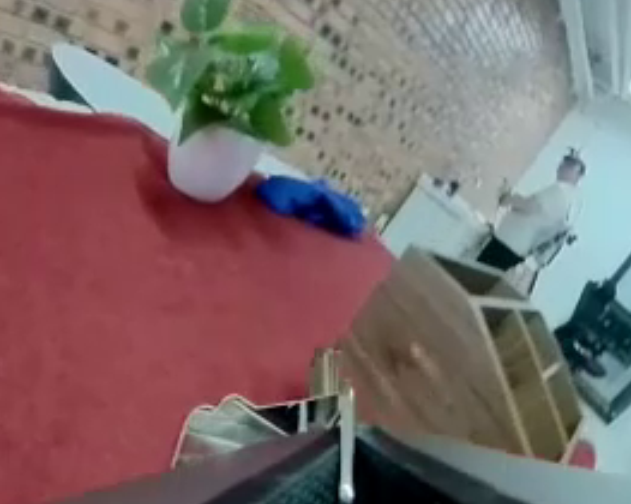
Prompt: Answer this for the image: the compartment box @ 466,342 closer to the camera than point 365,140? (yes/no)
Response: yes

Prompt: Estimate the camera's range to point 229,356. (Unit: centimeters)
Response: Point 229,356 sits about 26.2 centimeters away.

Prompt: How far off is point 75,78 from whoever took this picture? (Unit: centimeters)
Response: That's 74.6 centimeters.

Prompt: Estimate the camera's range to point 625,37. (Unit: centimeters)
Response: 230.5 centimeters, roughly.

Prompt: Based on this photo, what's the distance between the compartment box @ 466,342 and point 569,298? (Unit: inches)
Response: They're about 189.2 inches apart.

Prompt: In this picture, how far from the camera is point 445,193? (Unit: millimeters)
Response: It's roughly 2759 millimeters from the lens.

